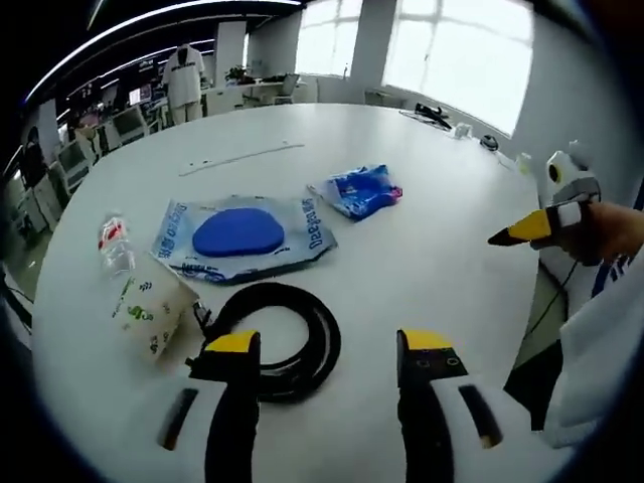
Question: Not the pixel distance, the real one: how far is the paper cup at (152, 306) from the thin long strip at (242, 157)? (in centimeters)
Answer: about 37.4 cm

Question: How far does the camera sit from the thin long strip at (242, 157)? (in centimeters)
Answer: about 40.3 cm

Question: In this picture, how far from the camera is the white table at (443, 231)? (in centimeters)
Answer: about 29.5 cm

Question: How far are the white table at (443, 231) and point (478, 205) from each other? (in centimeters)
Answer: about 19.1 cm

Question: Is the blue snack packet at (359, 190) at a shallower depth than the paper cup at (152, 306)? Yes or no?
Answer: no

Question: What's the camera's distance to point (344, 278)? (in centimeters)
Answer: about 21.8 cm

Question: Which one's nearer, point (331, 110) or point (474, 102)?
Answer: point (331, 110)

